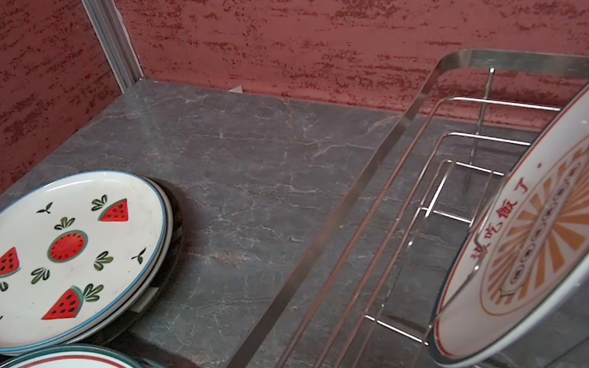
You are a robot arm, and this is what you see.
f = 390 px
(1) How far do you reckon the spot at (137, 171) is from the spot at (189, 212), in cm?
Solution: ~11.8 centimetres.
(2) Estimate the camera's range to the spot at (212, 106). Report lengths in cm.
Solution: ~57.1 centimetres.
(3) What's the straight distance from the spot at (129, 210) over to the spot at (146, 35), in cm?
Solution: ~36.7 centimetres.
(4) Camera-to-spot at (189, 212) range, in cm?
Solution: ~41.6 centimetres.
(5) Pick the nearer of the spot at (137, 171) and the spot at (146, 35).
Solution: The spot at (137, 171).
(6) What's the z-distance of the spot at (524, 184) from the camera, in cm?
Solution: ~26.6 centimetres.
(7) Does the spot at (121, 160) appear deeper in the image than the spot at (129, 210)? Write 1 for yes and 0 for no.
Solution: 1
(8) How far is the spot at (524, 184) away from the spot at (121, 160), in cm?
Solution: ~44.6 centimetres.
